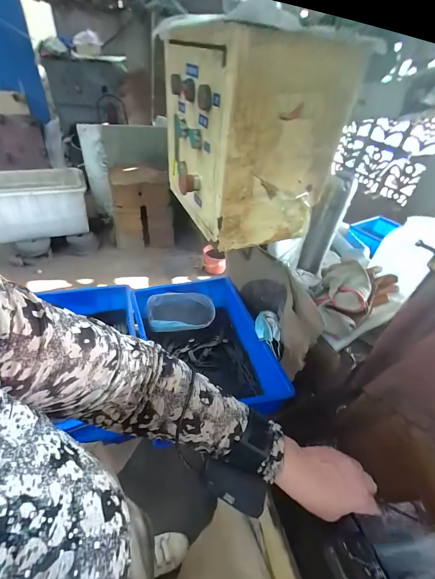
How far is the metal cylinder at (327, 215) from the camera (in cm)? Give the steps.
Opposite edges: (347, 171), (301, 269)
Real size ≈ 23.9 cm
Size in the image = √((347 - 301)² + (269 - 171)²) = 108 px
Focal length ≈ 270 px
Depth = focal length × real size / size in the image = 270 × 23.9 / 108 = 59.8 cm
